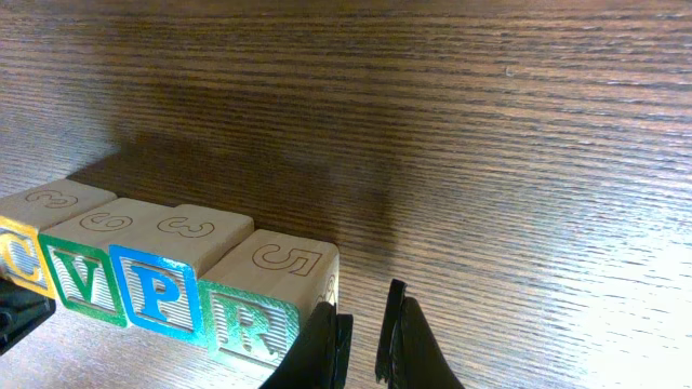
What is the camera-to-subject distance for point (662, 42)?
2.73 inches

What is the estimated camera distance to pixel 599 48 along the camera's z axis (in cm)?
7.3

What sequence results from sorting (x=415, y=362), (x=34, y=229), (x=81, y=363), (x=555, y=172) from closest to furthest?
(x=415, y=362) < (x=555, y=172) < (x=34, y=229) < (x=81, y=363)

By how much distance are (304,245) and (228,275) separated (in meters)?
0.025

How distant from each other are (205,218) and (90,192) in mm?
55

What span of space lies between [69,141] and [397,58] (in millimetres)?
128

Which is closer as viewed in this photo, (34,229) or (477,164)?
(477,164)

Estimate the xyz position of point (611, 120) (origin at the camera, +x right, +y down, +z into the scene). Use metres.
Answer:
(0.059, -0.016, 0.077)

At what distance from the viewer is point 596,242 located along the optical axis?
0.087 metres

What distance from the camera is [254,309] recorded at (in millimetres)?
90

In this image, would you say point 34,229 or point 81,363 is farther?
point 81,363

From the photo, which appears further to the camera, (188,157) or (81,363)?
(81,363)

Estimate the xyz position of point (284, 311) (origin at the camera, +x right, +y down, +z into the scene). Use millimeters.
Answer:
(-14, 29, 87)

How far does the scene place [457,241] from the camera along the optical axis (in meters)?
0.099

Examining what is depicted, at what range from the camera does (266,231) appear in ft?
0.386

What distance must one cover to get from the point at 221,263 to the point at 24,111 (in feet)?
0.361

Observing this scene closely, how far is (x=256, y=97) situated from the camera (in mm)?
102

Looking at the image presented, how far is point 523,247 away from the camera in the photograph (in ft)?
0.306

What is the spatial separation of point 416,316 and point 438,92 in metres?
0.053

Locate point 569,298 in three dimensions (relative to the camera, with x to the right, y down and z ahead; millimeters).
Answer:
(61, 29, 94)

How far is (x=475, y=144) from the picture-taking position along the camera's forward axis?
8.8 centimetres

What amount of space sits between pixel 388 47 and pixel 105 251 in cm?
9.7

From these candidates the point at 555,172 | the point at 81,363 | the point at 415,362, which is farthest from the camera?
the point at 81,363
